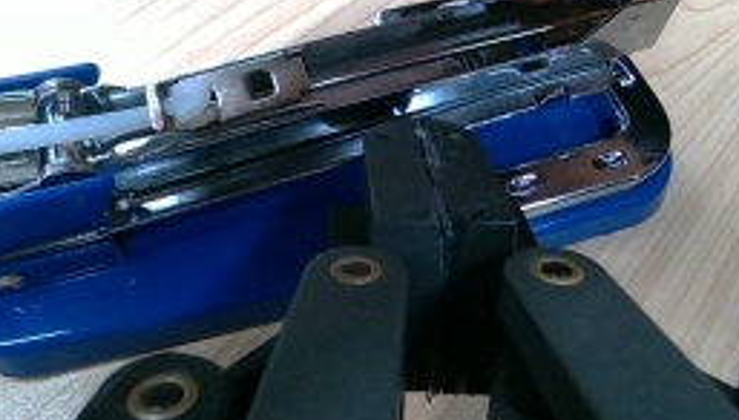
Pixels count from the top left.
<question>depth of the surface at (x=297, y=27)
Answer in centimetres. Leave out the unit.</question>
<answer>15.0</answer>
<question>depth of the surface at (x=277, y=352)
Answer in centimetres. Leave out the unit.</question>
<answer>5.4</answer>
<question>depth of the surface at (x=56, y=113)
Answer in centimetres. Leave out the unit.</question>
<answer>9.5</answer>
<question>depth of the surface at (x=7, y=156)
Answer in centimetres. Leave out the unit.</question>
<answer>9.1</answer>
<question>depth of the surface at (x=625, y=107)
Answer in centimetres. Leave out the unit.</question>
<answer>12.1</answer>
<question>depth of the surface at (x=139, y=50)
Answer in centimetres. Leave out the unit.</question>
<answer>14.4</answer>
